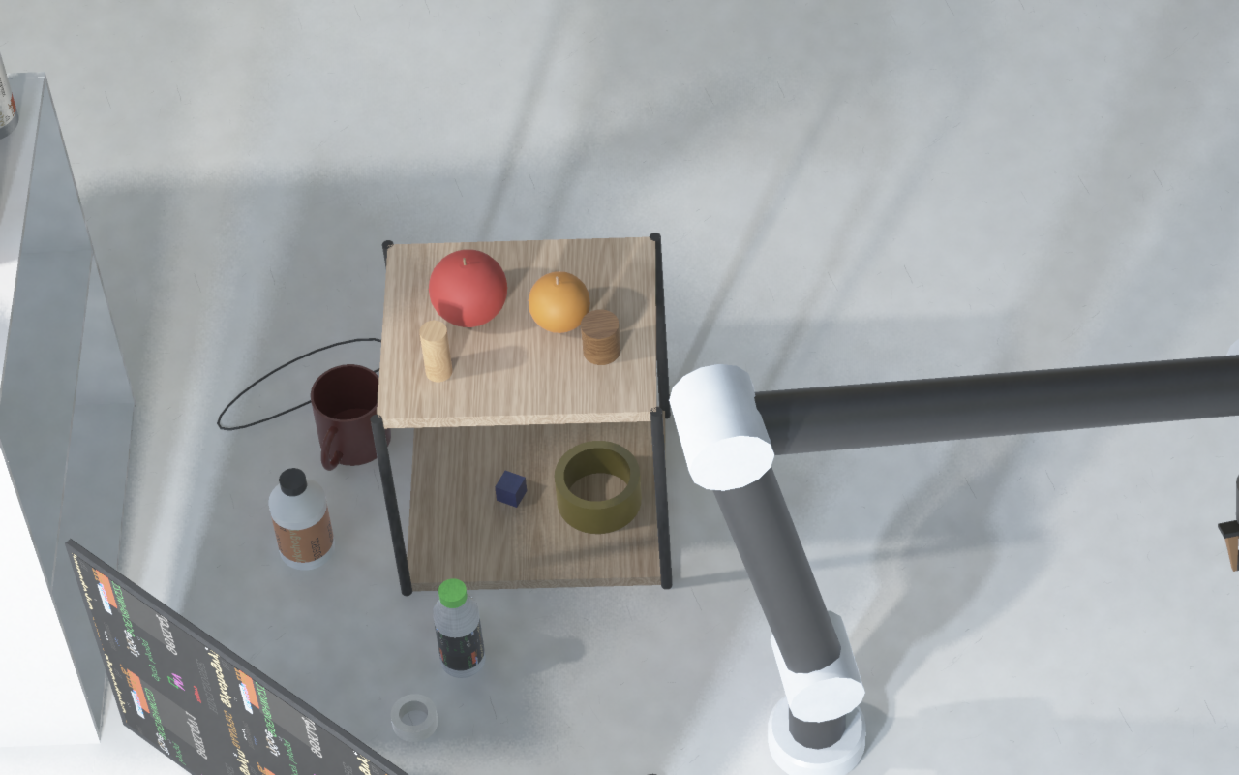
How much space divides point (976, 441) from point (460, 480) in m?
0.601

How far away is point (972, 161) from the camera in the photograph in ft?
12.566

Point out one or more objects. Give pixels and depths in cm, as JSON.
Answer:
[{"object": "block", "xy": [510, 488], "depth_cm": 349.3}]

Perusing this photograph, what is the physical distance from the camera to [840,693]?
3.164 meters

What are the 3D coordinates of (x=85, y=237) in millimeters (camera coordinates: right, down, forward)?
(-595, -167, 3409)

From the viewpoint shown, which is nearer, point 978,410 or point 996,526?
point 978,410

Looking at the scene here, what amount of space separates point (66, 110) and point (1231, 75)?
4.914 ft

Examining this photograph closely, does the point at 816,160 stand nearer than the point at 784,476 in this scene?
No

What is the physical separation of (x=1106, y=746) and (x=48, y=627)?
1.131 metres

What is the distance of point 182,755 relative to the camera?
320.6 cm

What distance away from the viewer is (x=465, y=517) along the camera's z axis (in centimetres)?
350.3

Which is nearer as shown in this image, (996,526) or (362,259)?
(996,526)

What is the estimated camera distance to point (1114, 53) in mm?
3934

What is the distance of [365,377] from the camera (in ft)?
11.720

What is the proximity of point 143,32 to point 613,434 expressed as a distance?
94.0 centimetres

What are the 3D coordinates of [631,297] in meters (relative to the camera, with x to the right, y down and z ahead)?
(0.013, -0.097, 3.301)

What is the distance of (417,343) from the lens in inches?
128.97

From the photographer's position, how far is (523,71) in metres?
3.965
